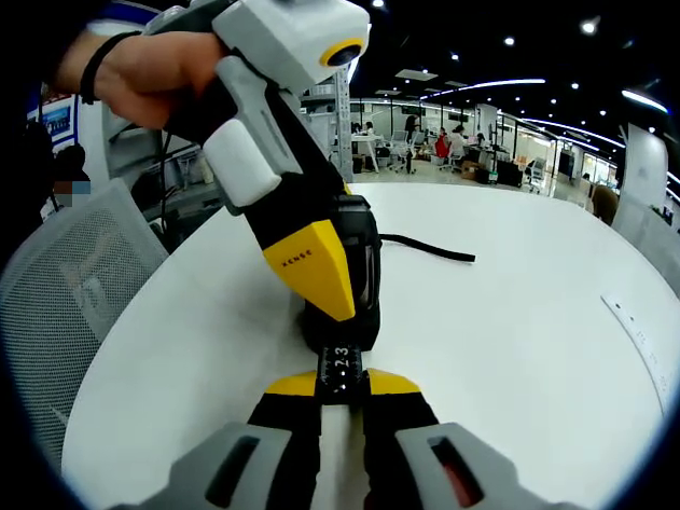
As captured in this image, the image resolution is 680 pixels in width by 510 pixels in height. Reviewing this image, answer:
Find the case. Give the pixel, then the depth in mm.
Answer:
(364, 290), 123 mm

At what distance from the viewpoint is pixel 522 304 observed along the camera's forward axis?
15.7cm

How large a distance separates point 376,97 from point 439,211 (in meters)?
6.151

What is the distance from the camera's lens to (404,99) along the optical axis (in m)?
4.869

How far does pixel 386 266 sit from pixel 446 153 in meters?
5.289

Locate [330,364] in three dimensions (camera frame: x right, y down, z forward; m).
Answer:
(-0.005, 0.059, 0.112)

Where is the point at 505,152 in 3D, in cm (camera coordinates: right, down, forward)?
(347.3, -221.5, 351.5)

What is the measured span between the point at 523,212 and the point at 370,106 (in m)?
5.994

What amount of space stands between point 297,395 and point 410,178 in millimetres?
4098

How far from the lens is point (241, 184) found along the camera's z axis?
0.074 metres

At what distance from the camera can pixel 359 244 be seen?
0.121 metres

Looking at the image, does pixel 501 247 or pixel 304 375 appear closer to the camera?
pixel 304 375

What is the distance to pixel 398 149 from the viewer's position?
425.9 cm

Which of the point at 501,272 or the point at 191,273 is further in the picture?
the point at 191,273

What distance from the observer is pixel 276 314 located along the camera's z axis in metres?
0.175

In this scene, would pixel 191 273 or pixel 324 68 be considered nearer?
pixel 324 68

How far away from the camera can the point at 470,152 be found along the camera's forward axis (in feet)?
12.909

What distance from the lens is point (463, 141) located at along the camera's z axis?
4.047 m
